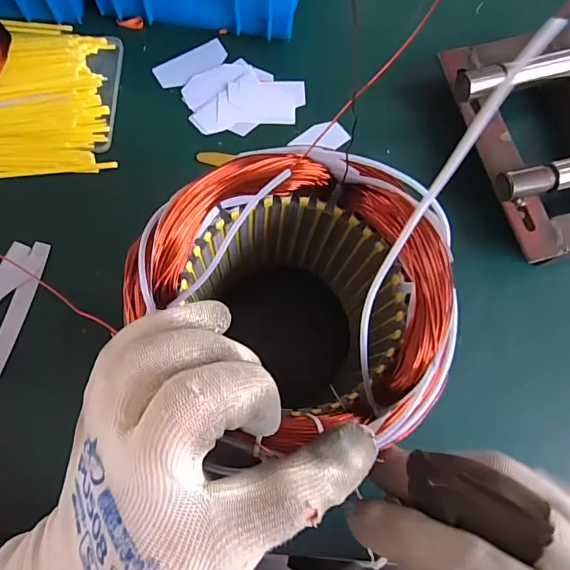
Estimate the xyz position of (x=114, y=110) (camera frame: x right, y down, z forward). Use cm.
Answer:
(-15.6, -15.9, 39.2)

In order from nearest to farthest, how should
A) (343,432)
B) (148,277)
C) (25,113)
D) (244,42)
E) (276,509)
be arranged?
1. (276,509)
2. (343,432)
3. (148,277)
4. (25,113)
5. (244,42)

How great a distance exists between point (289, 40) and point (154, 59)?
0.424 ft

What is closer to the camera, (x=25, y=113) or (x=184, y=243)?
(x=184, y=243)

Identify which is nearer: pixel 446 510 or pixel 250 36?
pixel 446 510

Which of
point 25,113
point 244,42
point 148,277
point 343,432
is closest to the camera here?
point 343,432

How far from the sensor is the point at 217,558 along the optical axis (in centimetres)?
13.0

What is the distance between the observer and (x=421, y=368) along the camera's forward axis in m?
0.181

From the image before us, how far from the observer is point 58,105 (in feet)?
1.220

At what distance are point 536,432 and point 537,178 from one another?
19.7cm

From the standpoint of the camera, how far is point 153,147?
388mm

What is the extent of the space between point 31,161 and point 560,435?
1.594 feet

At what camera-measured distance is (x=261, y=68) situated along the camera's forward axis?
1.367 ft

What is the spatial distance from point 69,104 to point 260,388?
354 millimetres

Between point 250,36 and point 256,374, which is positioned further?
point 250,36

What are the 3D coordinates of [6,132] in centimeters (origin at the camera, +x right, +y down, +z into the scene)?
(-23.8, -13.0, 36.1)

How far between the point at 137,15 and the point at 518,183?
36.8 centimetres

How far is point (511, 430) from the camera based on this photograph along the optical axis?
0.369 metres

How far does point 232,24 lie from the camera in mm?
408

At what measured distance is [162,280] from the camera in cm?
19.0

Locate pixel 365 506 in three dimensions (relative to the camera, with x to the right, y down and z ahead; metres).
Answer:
(0.030, 0.086, 0.179)

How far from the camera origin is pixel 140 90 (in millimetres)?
402

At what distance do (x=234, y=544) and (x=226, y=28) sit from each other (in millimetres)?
426
